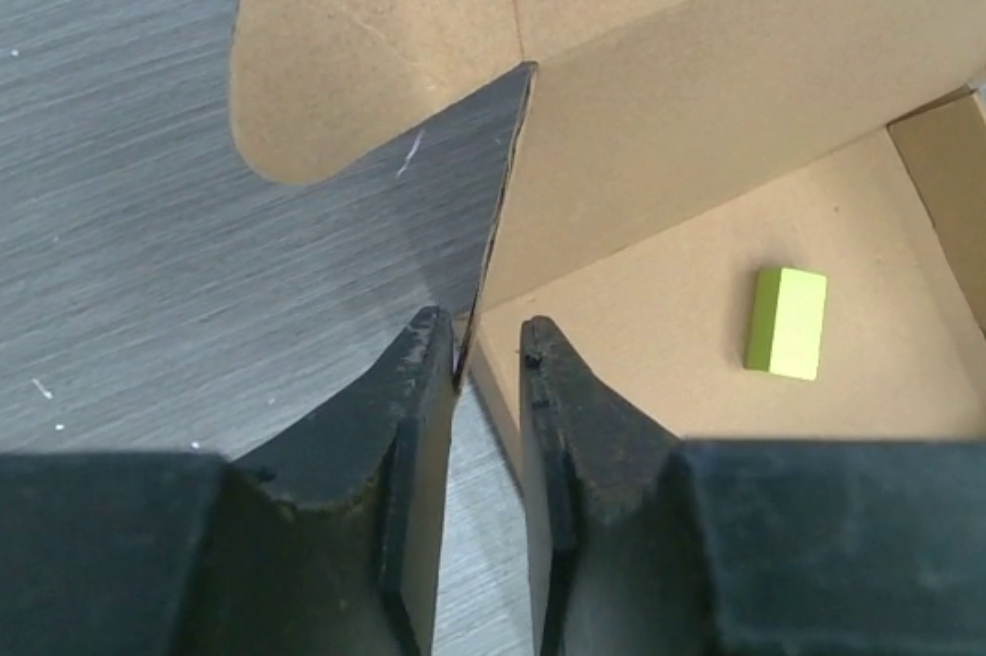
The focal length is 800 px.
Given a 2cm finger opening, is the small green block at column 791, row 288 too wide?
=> yes
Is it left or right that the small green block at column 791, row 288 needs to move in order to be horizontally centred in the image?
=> left
